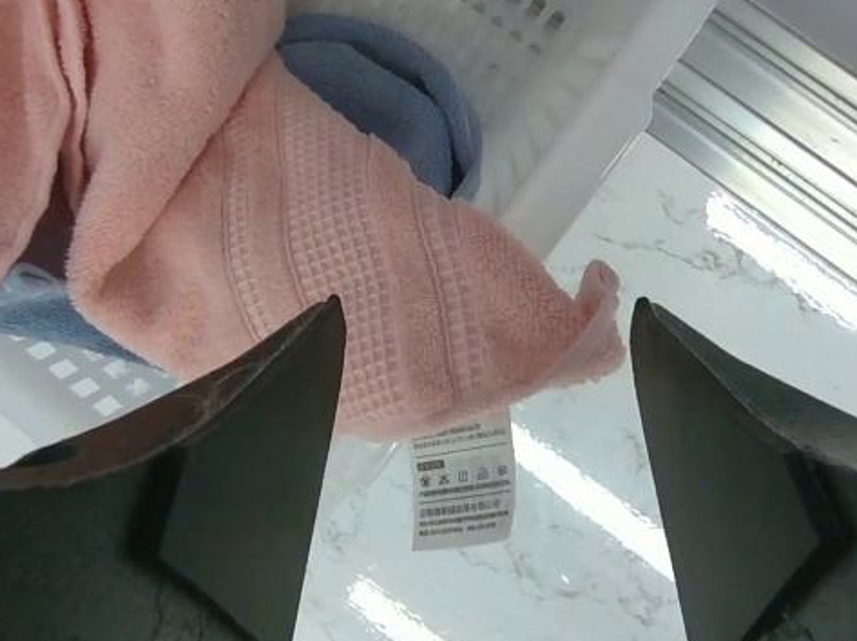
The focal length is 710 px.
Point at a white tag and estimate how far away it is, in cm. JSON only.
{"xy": [462, 464], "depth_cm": 17.3}
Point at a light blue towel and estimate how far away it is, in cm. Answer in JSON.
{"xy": [361, 66], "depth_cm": 26.4}
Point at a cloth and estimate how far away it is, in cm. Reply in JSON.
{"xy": [232, 205], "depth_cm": 22.3}
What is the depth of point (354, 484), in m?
0.215
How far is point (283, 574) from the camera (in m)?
0.108
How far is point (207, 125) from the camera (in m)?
0.225
